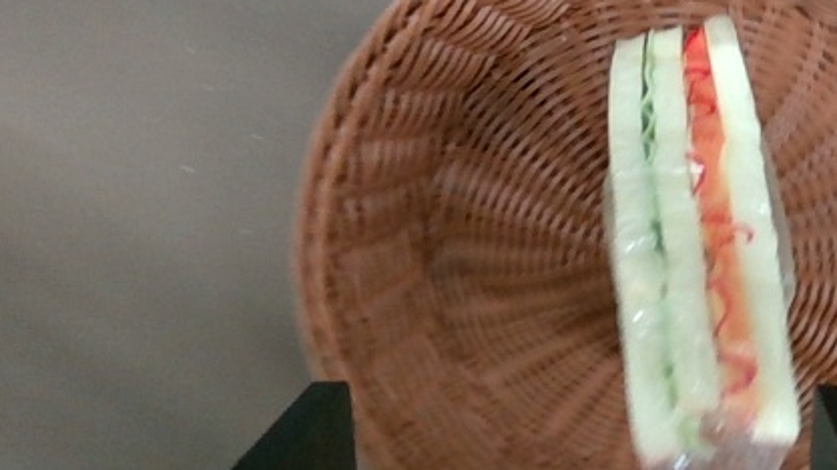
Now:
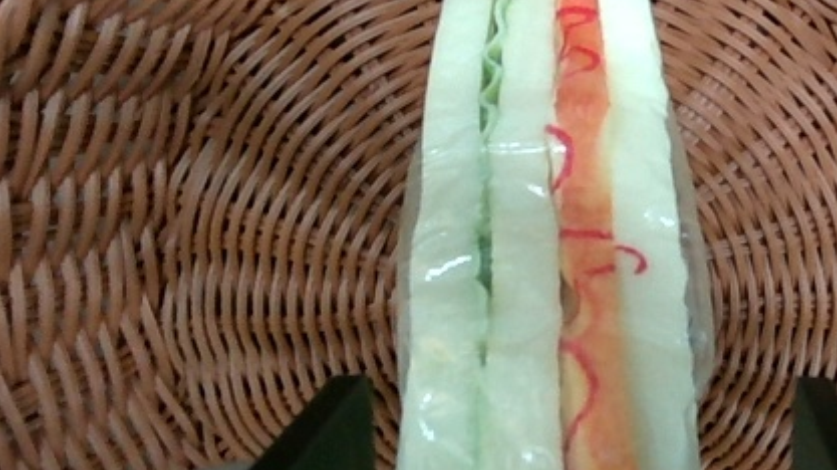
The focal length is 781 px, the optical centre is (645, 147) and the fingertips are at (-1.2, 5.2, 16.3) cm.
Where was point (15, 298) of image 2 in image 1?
[355, 269]
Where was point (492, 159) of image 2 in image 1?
[656, 176]
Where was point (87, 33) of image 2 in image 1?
[395, 105]
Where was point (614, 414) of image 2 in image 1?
[740, 319]
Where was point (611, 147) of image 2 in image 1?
[727, 165]
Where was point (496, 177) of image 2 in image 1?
[660, 187]
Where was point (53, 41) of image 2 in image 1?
[379, 112]
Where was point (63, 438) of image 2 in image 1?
[385, 355]
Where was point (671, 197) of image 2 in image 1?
[765, 194]
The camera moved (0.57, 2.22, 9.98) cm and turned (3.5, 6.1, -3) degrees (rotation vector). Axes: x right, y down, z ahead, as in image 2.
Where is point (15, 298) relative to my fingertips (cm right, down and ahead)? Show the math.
Match in image 1: (355, 269)
Lens distortion: small
With the camera's turn undone = (355, 269) rotated by (-3.5, -6.1, 3) degrees = (244, 307)
Shift in x = 244 - 15 = 229 px
Pixels from centre = 244 - 645 = -401 px
Depth = (focal length * move right - pixels from centre * move ahead) / shift = (781 * 0.57 - (-401) * 9.98) / 229 = (445.17 - (-4001.98)) / 229 = 4447.15 / 229 = 19.4 cm
Right of the camera ≈ -15.8 cm
Down from the camera ≈ 3.8 cm
From the fingertips = (right, down, depth) - fingertips = (-15.8, 3.8, 19.4) - (-1.2, 5.2, 16.3) = (-14.6, -1.4, 3.1) cm
Would the fingertips close on that exact spot? no
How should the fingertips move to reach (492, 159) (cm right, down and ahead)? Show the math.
Match in image 1: (656, 176)
Lens distortion: small
With the camera's turn undone = (656, 176) rotated by (-3.5, -6.1, 3) degrees = (570, 223)
Shift in x = 570 - 492 = 78 px
Pixels from centre = 570 - 645 = -75 px
Depth = (focal length * move right - pixels from centre * move ahead) / shift = (781 * 0.57 - (-75) * 9.98) / 78 = (445.17 - (-748.5)) / 78 = 1193.67 / 78 = 15.3 cm
Right of the camera = (x - centre x) * depth / focal length = (492 - 645) * 15.3 / 781 = -3.0 cm
Down from the camera = (y - centre y) * depth / focal length = (159 - 147) * 15.3 / 781 = 0.2 cm
From the fingertips = (right, down, depth) - fingertips = (-3.0, 0.2, 15.3) - (-1.2, 5.2, 16.3) = (-1.8, -5.0, -1.0) cm
Would the fingertips close on that exact spot? no
